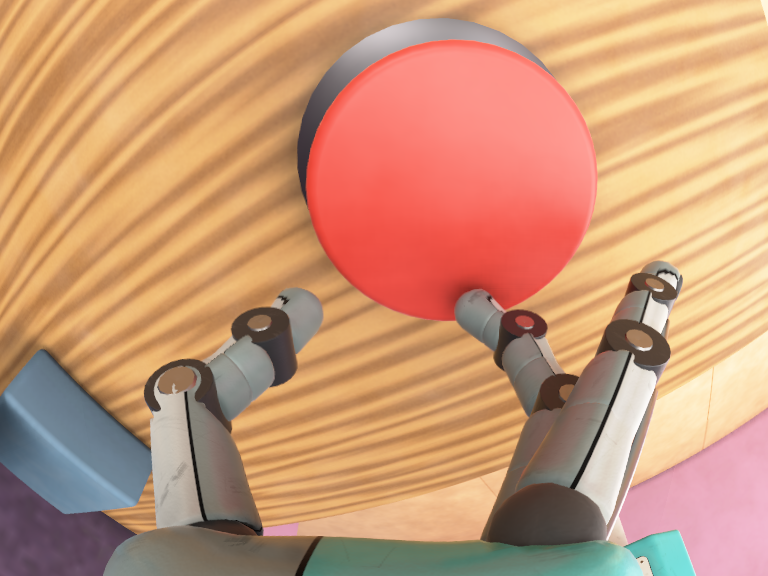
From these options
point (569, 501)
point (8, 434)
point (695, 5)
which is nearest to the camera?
point (569, 501)

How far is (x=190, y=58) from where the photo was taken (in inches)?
5.02

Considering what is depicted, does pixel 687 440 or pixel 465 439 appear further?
pixel 687 440

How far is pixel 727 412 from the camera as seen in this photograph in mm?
1495

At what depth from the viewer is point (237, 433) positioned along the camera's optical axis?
245 mm

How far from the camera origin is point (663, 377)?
21.6cm

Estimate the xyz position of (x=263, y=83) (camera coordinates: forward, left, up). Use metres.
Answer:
(0.135, 0.047, 0.080)

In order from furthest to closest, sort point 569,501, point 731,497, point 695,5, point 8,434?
point 731,497 > point 8,434 > point 695,5 > point 569,501

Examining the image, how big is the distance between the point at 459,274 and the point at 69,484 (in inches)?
13.27

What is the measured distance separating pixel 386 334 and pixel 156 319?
0.423ft

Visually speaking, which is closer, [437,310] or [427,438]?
[437,310]

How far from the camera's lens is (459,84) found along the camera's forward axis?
0.092 m

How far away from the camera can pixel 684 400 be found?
1409 millimetres

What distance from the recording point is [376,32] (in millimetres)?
125

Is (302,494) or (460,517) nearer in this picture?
(302,494)

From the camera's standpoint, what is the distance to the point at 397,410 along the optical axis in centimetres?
22.6

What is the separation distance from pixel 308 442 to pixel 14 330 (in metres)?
0.247

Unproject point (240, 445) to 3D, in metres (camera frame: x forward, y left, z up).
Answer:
(0.252, 0.102, -0.112)

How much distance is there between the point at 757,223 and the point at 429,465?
0.268 m

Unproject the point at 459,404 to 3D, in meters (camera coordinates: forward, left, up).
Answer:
(0.223, -0.045, -0.069)

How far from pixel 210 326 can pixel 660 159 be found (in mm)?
240

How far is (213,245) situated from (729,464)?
8.694 ft

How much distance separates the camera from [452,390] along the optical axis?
0.712 feet
